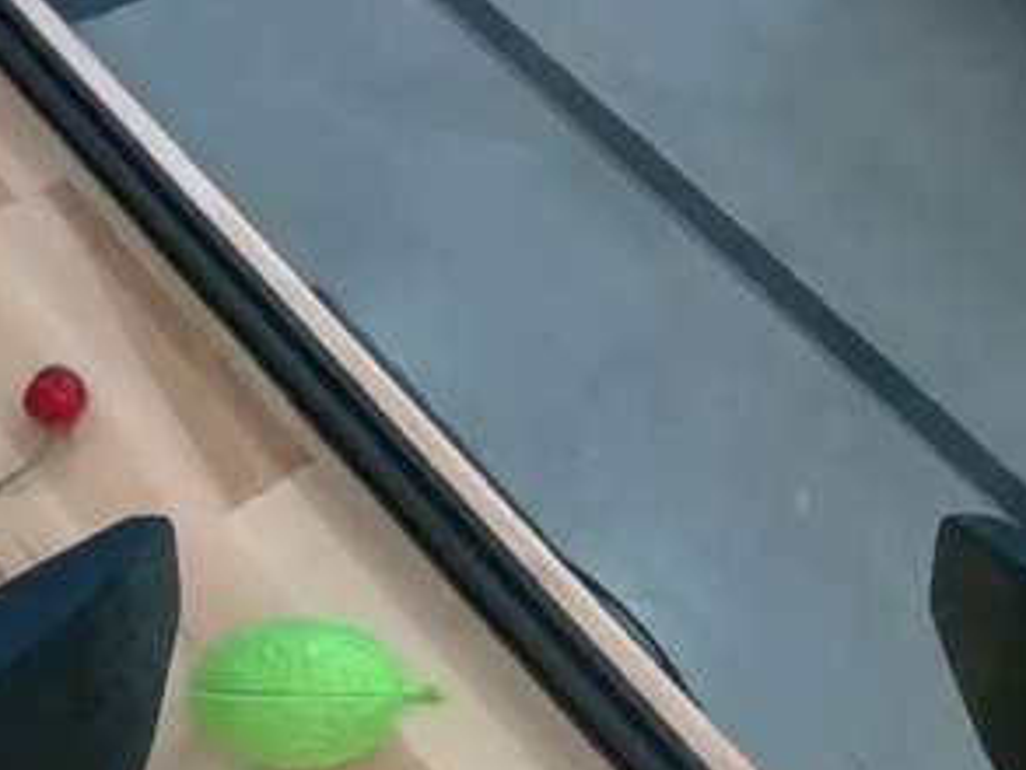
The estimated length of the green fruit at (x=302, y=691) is 3.2 in.
